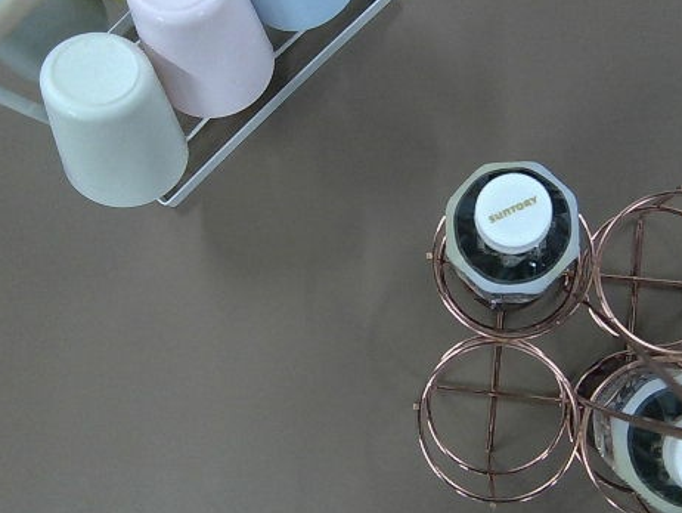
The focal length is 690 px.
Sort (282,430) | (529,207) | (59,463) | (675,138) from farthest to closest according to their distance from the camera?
(59,463) → (282,430) → (675,138) → (529,207)

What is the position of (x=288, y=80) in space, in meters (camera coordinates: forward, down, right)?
(0.527, -0.133, -0.039)

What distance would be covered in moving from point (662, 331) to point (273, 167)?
30.6cm

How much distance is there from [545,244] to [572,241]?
0.02 meters

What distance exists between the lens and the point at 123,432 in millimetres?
544

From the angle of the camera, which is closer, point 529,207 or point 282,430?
point 529,207

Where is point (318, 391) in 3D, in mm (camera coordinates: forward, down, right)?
(512, 100, -17)

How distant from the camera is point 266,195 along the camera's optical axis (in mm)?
531

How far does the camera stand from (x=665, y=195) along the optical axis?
46.3 cm

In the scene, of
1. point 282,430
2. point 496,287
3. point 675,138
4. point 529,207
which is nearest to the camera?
point 529,207

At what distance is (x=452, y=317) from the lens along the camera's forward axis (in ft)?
1.62

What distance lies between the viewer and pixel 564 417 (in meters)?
0.46

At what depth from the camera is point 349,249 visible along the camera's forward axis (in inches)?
20.24

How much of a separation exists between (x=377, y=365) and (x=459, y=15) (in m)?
0.27

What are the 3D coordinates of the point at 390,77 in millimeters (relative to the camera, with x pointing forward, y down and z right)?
(514, -133, 37)

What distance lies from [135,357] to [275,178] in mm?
177

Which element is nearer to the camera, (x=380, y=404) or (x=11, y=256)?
(x=380, y=404)

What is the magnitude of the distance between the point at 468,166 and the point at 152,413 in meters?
0.31

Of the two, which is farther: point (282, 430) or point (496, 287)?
point (282, 430)

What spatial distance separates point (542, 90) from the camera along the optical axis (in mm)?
489

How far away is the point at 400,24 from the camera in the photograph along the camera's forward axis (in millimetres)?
515

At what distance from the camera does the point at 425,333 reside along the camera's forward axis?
19.59 inches

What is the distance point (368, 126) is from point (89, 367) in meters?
0.29
